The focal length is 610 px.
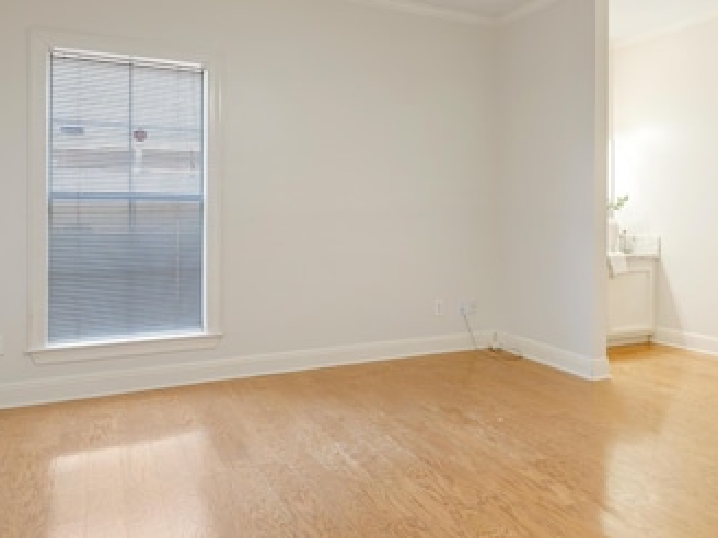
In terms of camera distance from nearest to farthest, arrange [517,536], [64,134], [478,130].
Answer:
[517,536], [64,134], [478,130]

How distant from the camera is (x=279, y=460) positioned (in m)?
3.06

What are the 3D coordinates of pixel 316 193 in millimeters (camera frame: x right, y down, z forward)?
(-281, -579, 4698)

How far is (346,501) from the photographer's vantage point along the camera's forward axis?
2.57m

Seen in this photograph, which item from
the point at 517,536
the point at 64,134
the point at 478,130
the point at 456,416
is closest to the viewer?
the point at 517,536

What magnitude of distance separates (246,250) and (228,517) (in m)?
2.30

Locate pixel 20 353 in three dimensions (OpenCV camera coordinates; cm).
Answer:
(-194, 47, 416)

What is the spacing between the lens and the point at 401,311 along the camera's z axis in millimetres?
4979

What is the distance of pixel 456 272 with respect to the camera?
5.10 meters

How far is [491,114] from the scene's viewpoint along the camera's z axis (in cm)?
511

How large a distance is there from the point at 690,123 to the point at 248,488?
173 inches

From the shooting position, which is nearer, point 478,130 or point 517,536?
point 517,536

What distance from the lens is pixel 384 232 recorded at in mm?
4893

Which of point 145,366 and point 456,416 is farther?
point 145,366

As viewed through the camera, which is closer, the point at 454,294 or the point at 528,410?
the point at 528,410

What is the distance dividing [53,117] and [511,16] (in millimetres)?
3385

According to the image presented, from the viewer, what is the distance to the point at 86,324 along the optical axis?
4320mm

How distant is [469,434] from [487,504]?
2.61 ft

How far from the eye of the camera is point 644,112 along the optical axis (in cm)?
522

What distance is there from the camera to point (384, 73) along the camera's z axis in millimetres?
4800

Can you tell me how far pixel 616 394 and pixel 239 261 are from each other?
107 inches

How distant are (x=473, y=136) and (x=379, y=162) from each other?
0.89 m

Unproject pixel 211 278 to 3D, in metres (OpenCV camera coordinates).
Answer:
(-0.95, 0.05, 4.47)
